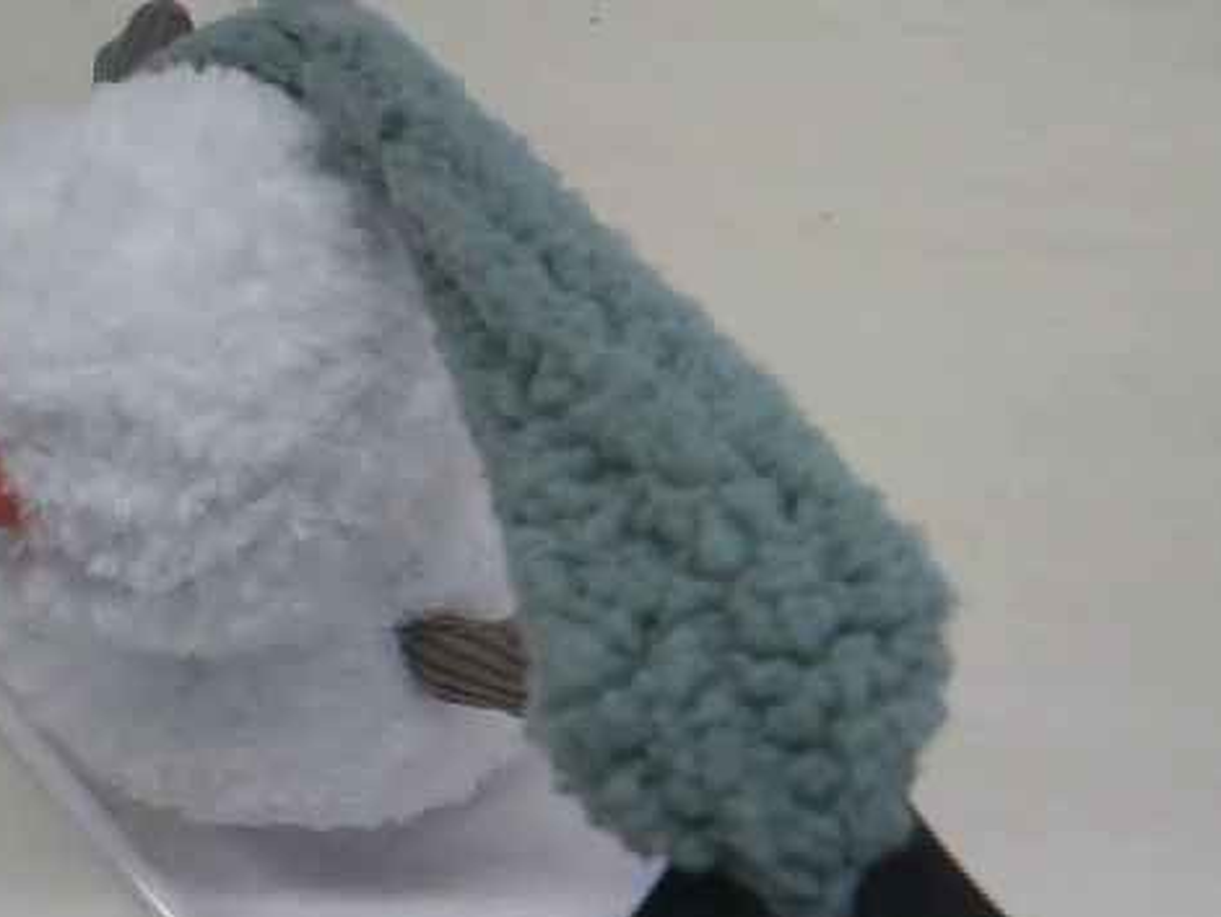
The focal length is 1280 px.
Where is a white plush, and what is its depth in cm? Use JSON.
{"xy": [175, 318], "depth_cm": 20.4}
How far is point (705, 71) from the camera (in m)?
0.52
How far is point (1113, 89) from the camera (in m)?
0.54
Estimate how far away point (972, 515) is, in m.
0.42
